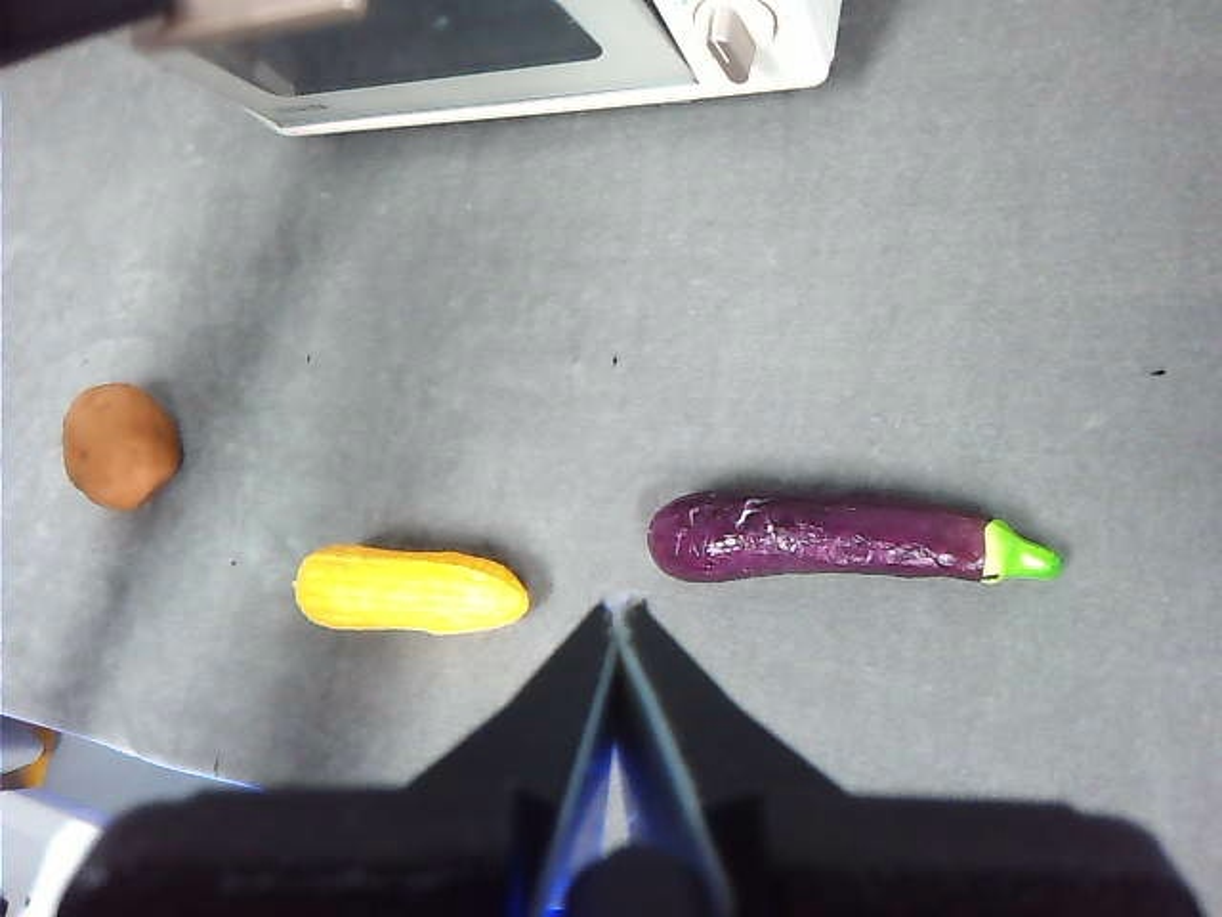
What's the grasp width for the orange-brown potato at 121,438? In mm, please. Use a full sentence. The width across the orange-brown potato at 121,438 works out to 78 millimetres.
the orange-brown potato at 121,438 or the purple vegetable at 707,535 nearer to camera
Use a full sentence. Measured from the camera, the closer of the orange-brown potato at 121,438 and the purple vegetable at 707,535 is the purple vegetable.
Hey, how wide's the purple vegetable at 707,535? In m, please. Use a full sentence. The breadth of the purple vegetable at 707,535 is about 0.032 metres.
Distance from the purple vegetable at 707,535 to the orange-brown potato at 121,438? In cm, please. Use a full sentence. Measured in 3D, the distance from the orange-brown potato at 121,438 to the purple vegetable at 707,535 is 38.1 centimetres.
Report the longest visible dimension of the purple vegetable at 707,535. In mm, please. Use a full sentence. The estimate for the length of the purple vegetable at 707,535 is 155 millimetres.
